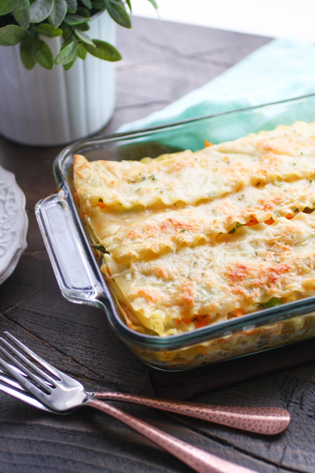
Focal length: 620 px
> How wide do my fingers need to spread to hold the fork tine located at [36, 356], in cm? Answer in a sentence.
The real-world width of the fork tine located at [36, 356] is close to 0.3cm.
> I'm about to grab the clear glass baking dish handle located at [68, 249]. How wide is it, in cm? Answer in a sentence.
The width across the clear glass baking dish handle located at [68, 249] works out to 2.4cm.
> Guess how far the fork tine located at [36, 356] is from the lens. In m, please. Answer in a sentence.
Measured from the camera, the fork tine located at [36, 356] is 0.379m away.
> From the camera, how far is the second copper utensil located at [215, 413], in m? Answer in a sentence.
The second copper utensil located at [215, 413] is at a depth of 0.353m.
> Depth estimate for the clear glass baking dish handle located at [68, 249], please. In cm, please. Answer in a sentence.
From where the picture was taken, the clear glass baking dish handle located at [68, 249] is about 38.0cm away.
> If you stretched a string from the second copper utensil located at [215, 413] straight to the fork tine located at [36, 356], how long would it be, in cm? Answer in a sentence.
The distance from the second copper utensil located at [215, 413] to the fork tine located at [36, 356] is 11.4cm.
